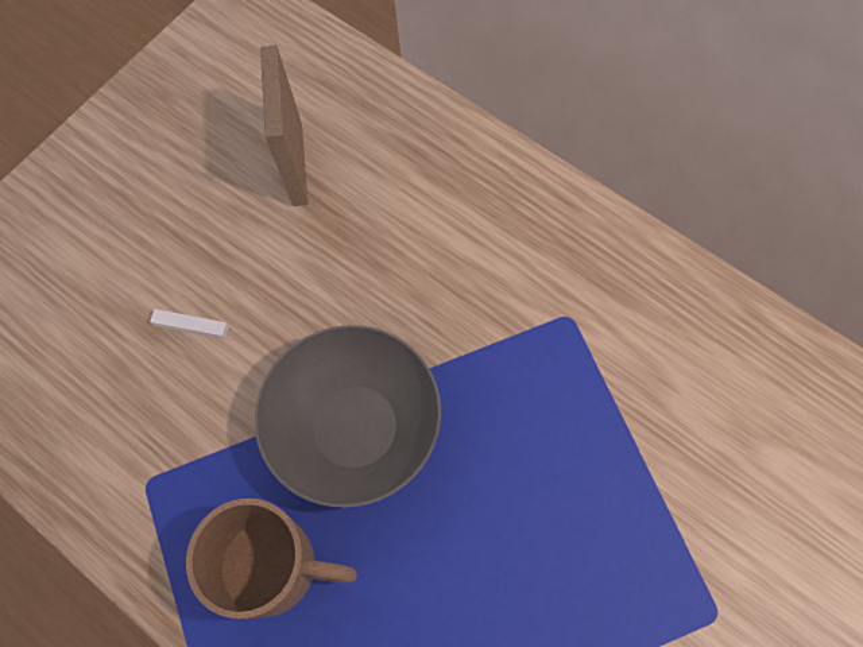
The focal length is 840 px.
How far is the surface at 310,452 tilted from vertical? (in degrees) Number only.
49
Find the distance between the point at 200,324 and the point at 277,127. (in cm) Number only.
17.1
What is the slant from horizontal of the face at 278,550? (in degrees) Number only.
0
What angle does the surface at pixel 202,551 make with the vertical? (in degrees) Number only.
2
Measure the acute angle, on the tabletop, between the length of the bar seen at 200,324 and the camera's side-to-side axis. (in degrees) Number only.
12
